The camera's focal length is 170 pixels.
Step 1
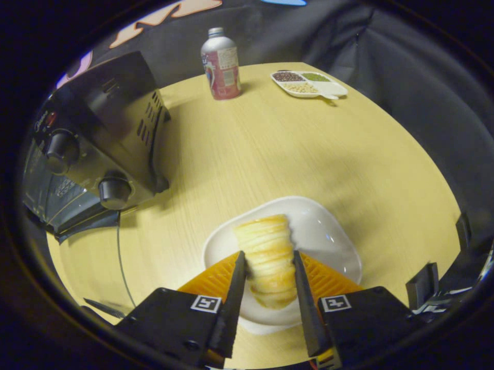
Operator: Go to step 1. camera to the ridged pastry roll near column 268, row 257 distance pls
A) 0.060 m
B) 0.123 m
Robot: B) 0.123 m
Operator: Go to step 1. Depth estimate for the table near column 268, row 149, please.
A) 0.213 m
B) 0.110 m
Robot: A) 0.213 m
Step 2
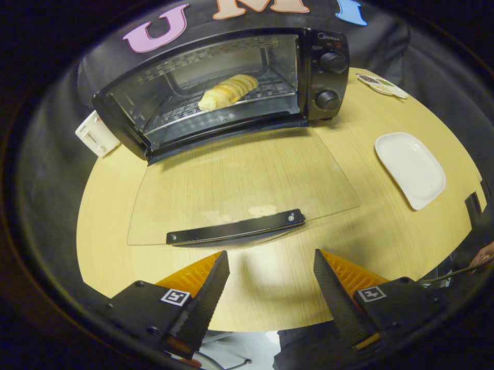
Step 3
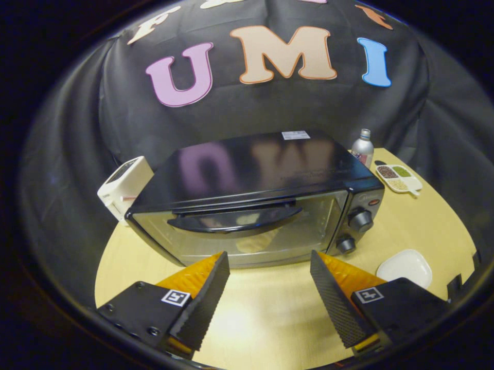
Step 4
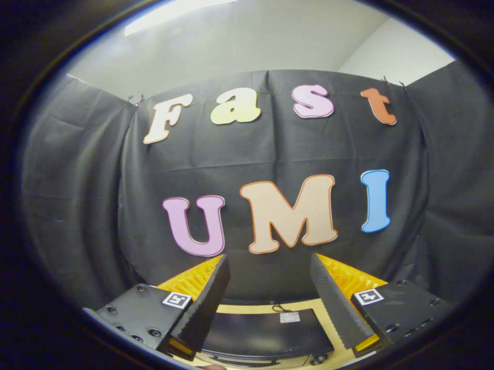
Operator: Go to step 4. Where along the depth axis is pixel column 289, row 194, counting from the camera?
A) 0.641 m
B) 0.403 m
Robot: A) 0.641 m
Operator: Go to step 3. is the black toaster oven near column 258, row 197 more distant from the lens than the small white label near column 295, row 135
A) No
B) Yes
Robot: A) No
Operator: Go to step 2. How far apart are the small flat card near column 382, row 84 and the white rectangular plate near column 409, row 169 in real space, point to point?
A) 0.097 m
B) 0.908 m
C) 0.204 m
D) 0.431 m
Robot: D) 0.431 m
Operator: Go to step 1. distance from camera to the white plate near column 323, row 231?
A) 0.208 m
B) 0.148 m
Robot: B) 0.148 m
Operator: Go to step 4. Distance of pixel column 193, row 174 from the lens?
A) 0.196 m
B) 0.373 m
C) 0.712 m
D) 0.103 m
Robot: C) 0.712 m
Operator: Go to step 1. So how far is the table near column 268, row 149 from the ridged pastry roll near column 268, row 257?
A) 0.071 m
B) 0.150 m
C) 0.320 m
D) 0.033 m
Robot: B) 0.150 m
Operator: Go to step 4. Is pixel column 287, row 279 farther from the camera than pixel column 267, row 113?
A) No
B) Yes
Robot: A) No
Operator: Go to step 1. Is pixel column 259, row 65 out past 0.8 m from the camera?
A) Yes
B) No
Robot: B) No
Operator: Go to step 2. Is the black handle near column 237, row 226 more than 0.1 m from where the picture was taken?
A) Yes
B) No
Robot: A) Yes
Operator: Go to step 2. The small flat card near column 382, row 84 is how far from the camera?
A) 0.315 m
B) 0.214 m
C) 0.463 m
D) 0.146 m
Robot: A) 0.315 m
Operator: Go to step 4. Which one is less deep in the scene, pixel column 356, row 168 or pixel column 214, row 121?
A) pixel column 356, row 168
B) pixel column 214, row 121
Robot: A) pixel column 356, row 168
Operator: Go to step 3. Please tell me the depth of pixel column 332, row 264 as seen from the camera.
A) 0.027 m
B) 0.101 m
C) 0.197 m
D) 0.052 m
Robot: B) 0.101 m
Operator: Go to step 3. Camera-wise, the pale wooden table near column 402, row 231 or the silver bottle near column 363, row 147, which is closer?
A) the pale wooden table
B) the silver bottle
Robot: A) the pale wooden table
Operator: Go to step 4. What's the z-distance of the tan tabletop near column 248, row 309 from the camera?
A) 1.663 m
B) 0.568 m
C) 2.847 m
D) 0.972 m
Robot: B) 0.568 m
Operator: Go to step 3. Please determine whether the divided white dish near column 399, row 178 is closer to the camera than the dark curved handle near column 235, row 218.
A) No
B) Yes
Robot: A) No
